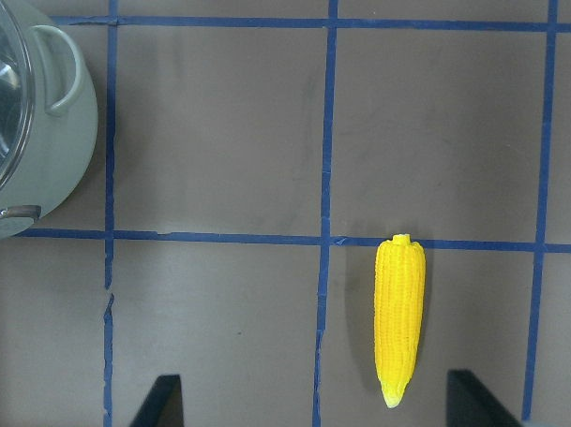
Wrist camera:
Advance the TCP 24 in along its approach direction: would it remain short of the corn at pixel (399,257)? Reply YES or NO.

NO.

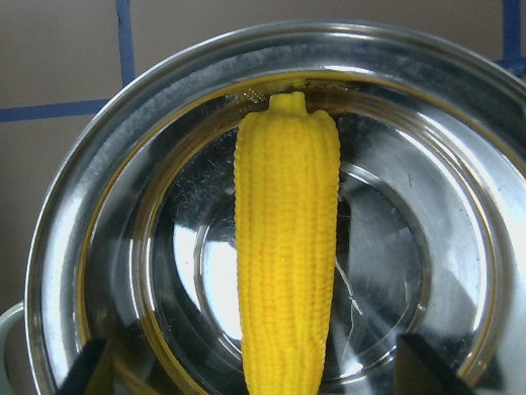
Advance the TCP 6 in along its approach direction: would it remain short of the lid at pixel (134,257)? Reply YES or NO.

NO.

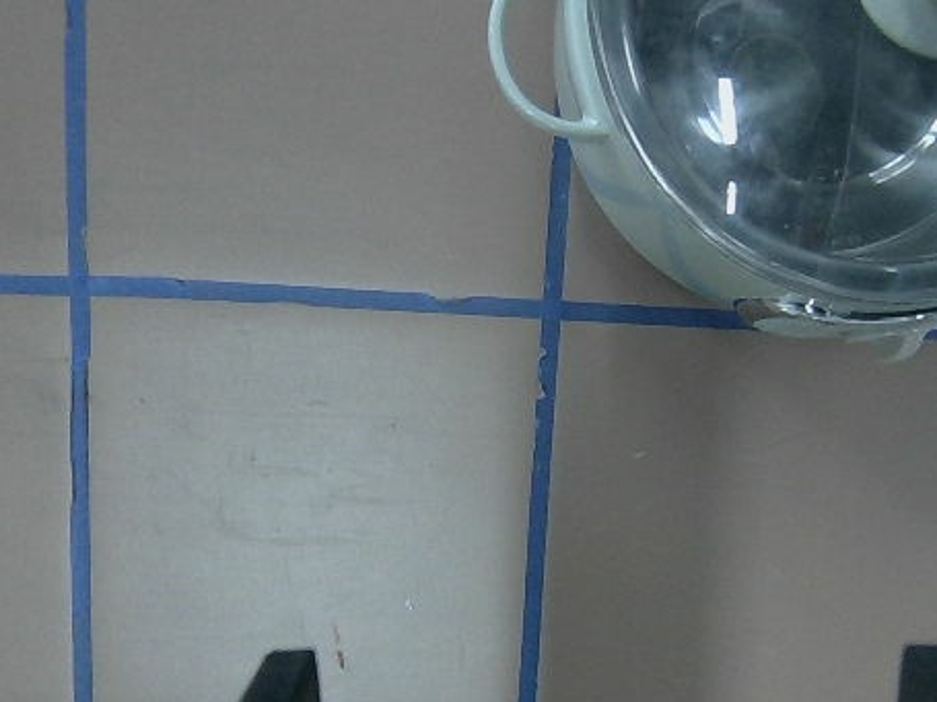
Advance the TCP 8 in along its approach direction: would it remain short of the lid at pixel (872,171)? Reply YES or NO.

YES.

